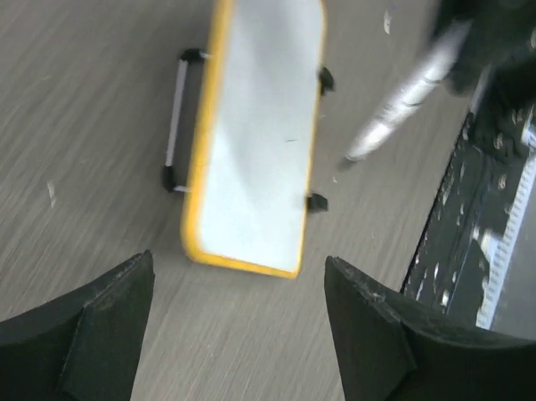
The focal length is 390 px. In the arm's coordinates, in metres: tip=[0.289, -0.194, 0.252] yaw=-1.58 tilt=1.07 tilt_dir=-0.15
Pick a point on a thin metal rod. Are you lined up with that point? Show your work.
Thin metal rod: pixel (405, 100)
Going straight down, the gripper lands at: (178, 275)
Gap right in the picture: about 0.073 m
Gap up in the picture: about 0.072 m
Picture right, in the arm's axes = (cos(yaw), sin(yaw)) = (cos(-1.58), sin(-1.58)) = (-0.009, -1.000)
Picture up, in the arm's axes = (-sin(yaw), cos(yaw)) = (1.000, -0.009)
Move = gap right * picture right + gap up * picture up = 0.073 * (-0.009, -1.000) + 0.072 * (1.000, -0.009) = (0.071, -0.074) m
Target = tip + move = (0.289, -0.194) + (0.071, -0.074) = (0.360, -0.268) m
Length of the move = sqrt(0.071^2 + (-0.074)^2) = 0.103 m
Lined up (within 0.02 m)? 0.103 >= 0.02, so no
